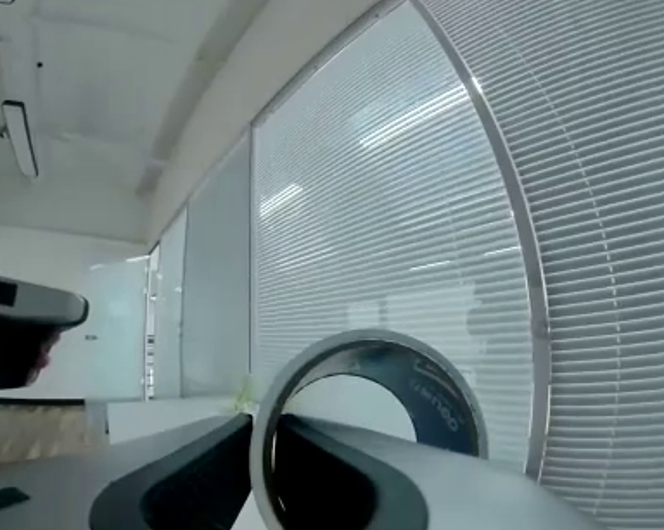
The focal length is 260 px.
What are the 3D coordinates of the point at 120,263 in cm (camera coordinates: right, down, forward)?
(-283.4, -5.5, 280.1)

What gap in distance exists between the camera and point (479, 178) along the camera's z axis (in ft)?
2.019

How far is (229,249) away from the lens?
1.407m

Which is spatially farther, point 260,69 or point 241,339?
point 260,69

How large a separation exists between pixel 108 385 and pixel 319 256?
333.9 cm

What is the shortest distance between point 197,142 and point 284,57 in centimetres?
125.4

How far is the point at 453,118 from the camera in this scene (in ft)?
2.187

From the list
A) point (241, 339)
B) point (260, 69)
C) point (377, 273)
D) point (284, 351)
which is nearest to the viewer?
point (377, 273)

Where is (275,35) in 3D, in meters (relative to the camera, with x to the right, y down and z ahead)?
(-0.287, -1.499, 1.367)

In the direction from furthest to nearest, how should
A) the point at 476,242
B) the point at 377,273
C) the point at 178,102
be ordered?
the point at 178,102, the point at 377,273, the point at 476,242

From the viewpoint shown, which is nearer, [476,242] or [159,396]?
[476,242]

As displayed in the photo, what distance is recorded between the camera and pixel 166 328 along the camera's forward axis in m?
2.131

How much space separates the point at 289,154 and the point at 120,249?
10.484 ft

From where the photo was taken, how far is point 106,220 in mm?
2776

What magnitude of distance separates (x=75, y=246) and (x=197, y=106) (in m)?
2.465

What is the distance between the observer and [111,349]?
242.8cm

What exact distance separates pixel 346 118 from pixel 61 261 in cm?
374.7

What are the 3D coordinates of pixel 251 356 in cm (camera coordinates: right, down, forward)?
(-36.6, 43.2, 113.3)

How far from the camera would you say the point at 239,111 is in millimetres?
1552

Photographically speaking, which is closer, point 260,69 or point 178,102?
point 260,69

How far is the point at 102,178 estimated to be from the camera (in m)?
2.649

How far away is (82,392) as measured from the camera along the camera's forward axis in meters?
2.017

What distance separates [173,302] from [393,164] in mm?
2131
